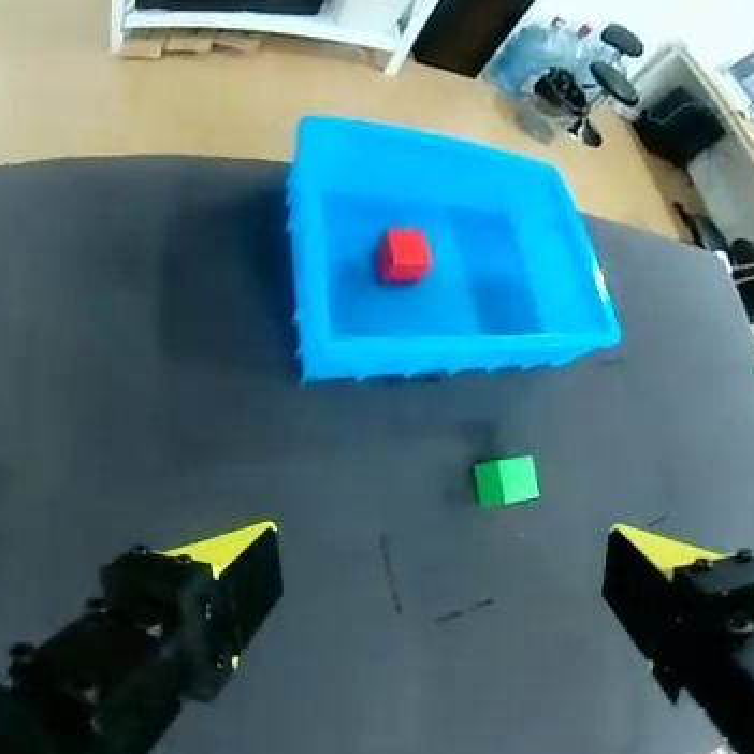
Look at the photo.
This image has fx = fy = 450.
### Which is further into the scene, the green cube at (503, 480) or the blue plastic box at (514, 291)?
blue plastic box

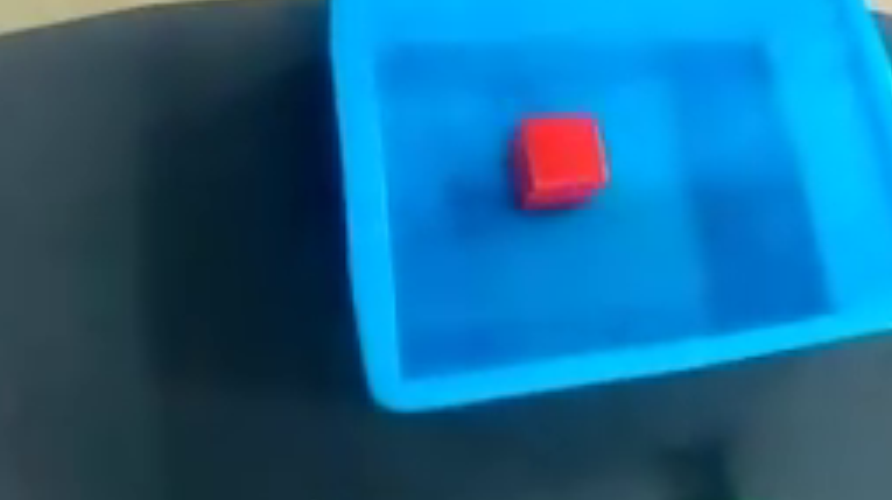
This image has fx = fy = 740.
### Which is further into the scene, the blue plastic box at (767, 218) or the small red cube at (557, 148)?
blue plastic box

